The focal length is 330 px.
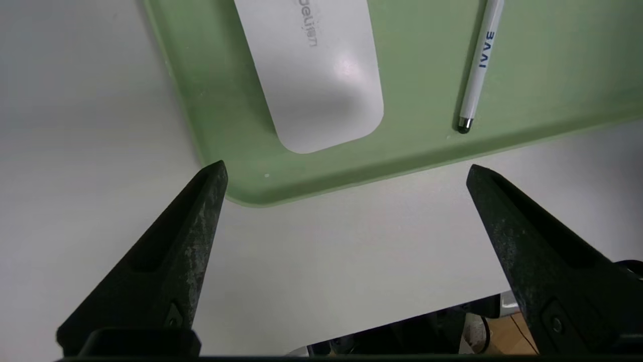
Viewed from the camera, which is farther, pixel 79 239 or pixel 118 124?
pixel 79 239

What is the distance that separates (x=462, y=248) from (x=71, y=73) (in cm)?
28.6

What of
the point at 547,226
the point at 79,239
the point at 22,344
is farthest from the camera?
the point at 22,344

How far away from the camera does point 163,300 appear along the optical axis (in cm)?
7.0

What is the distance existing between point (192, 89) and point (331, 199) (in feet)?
0.366

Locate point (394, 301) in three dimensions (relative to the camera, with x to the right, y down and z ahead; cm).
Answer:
(6.1, 9.9, 27.0)

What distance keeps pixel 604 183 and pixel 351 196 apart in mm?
210

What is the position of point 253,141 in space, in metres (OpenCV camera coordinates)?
(-0.041, -0.026, 0.199)

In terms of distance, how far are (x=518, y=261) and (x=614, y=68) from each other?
21.6 cm

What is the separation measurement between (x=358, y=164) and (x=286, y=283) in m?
0.106

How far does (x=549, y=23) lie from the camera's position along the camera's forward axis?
0.657 ft

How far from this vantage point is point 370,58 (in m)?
0.164

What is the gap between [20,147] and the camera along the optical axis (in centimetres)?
18.2

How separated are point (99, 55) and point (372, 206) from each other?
0.615 feet

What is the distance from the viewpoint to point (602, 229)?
0.277 metres

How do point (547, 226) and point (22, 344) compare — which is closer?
point (547, 226)

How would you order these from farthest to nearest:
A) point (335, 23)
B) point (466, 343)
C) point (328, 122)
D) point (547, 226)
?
1. point (466, 343)
2. point (328, 122)
3. point (335, 23)
4. point (547, 226)

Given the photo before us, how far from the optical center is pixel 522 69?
20.8 centimetres

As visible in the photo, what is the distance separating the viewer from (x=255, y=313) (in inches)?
9.91

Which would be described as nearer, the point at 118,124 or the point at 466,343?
the point at 118,124

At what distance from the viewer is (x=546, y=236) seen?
0.087m

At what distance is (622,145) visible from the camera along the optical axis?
24.7 centimetres

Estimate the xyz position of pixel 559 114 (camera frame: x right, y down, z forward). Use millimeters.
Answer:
(168, -48, 225)
